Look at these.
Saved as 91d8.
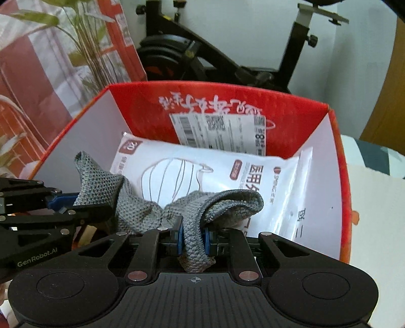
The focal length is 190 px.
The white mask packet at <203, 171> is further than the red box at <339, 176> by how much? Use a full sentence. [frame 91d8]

The distance from the camera to the white mask packet at <203, 171> exceeds that to the red box at <339, 176> by 4 inches.

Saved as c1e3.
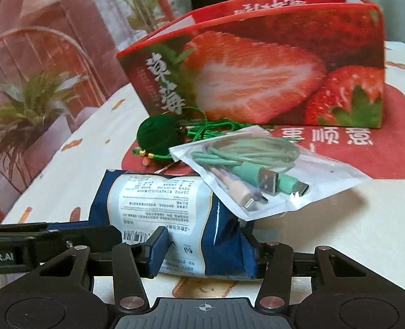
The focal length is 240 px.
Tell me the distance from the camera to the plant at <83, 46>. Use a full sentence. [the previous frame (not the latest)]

The z-distance from the camera to the plant at <83, 46> is 16 inches.

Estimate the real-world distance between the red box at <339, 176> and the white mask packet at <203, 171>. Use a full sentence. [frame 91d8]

The distance from the red box at <339, 176> to the white mask packet at <203, 171> is 6 inches.

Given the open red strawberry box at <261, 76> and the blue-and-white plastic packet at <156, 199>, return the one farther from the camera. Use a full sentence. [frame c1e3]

Depth comparison of the open red strawberry box at <261, 76> and the blue-and-white plastic packet at <156, 199>: the farther is the open red strawberry box.

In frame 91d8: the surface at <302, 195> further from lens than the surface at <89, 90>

No

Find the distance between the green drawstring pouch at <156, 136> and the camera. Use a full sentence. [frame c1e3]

The camera depth at the green drawstring pouch at <156, 136> is 10 inches.

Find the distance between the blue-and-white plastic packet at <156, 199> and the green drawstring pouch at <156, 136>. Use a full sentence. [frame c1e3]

The estimated distance from the green drawstring pouch at <156, 136> to the blue-and-white plastic packet at <156, 199> is 5 inches.

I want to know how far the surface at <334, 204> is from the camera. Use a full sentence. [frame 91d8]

The camera is separated from the surface at <334, 204> by 4 inches.

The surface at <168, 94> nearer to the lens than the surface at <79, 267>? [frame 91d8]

No

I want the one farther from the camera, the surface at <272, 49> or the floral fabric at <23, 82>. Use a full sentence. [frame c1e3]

For the surface at <272, 49> versus the floral fabric at <23, 82>, the deeper object is the floral fabric at <23, 82>.

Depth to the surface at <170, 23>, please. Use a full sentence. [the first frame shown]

The camera depth at the surface at <170, 23> is 23 inches.

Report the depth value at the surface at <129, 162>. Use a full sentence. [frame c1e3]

The surface at <129, 162> appears at a camera distance of 13 inches.

